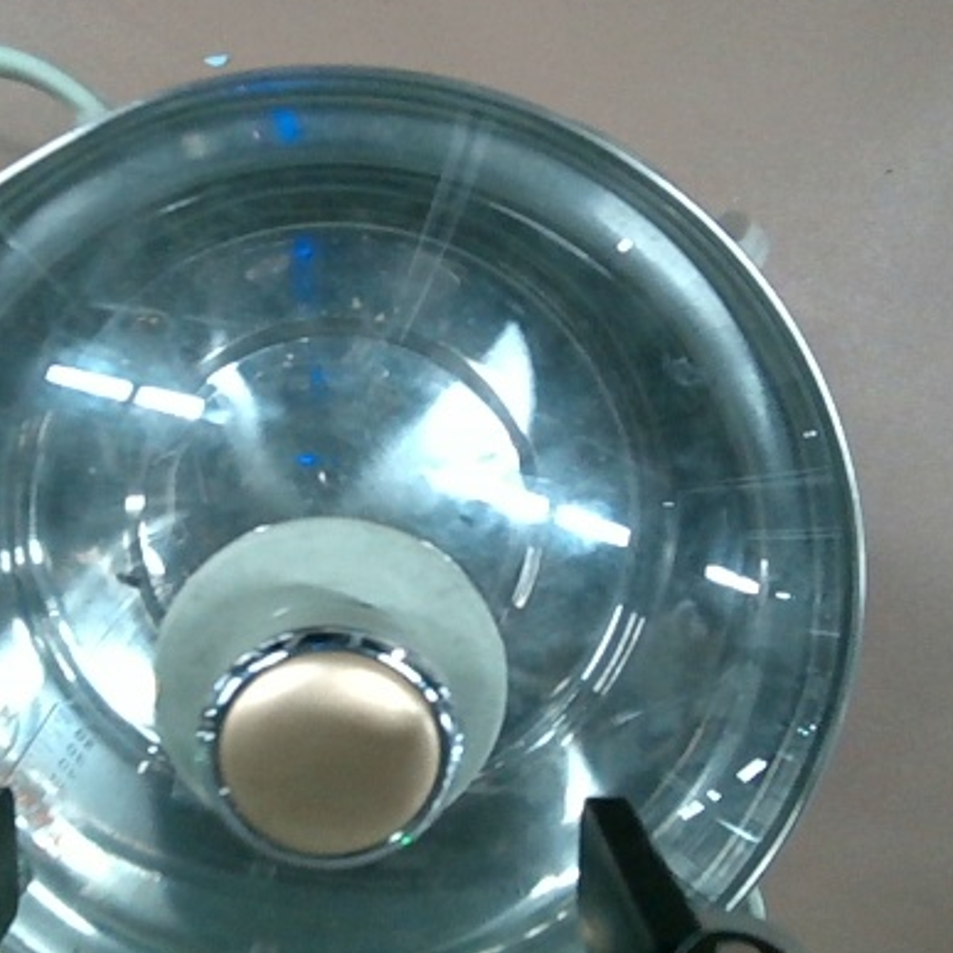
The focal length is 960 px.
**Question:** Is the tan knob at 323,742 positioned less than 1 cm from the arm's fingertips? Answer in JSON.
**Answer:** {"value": false}

